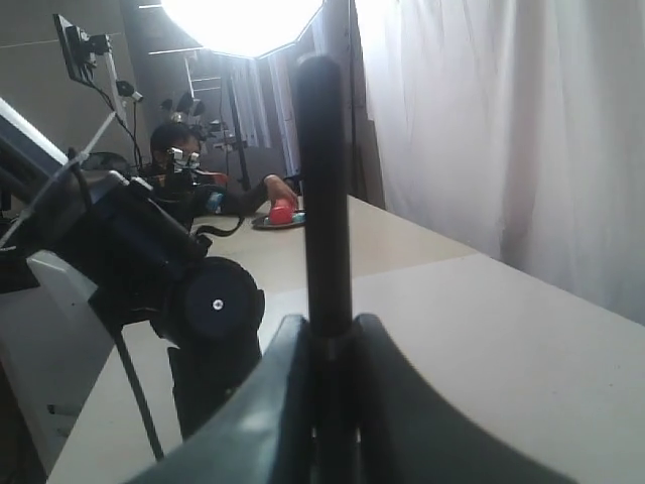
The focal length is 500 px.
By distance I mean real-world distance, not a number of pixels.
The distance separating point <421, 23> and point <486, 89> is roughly 0.489 m.
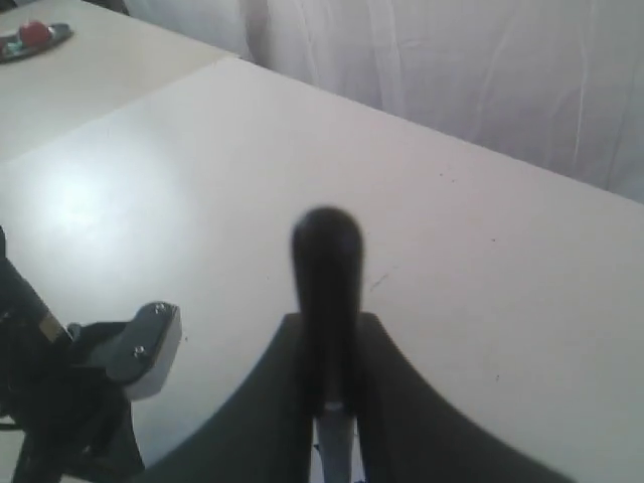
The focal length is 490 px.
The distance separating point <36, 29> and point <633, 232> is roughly 1.705 m.
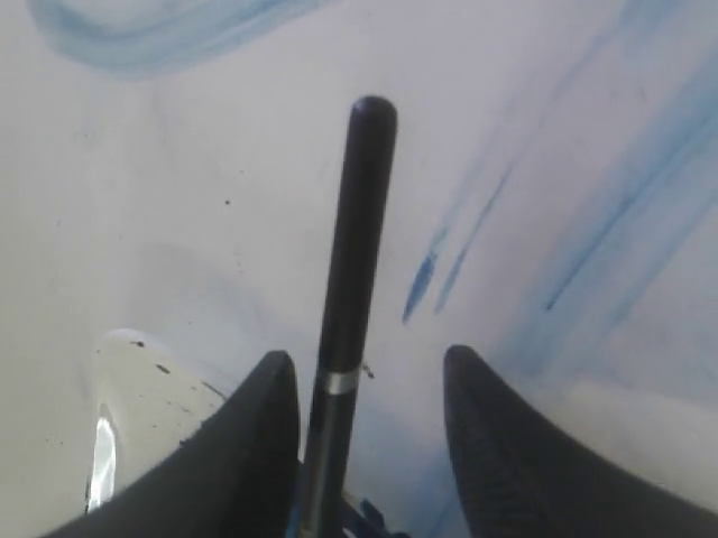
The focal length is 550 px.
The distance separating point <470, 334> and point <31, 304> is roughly 0.255 m.
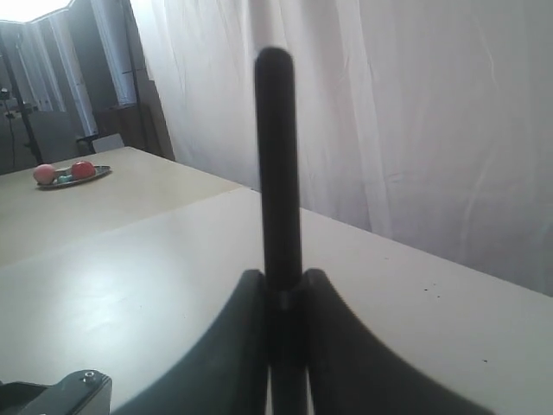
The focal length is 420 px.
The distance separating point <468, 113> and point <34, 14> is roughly 2.373 m.
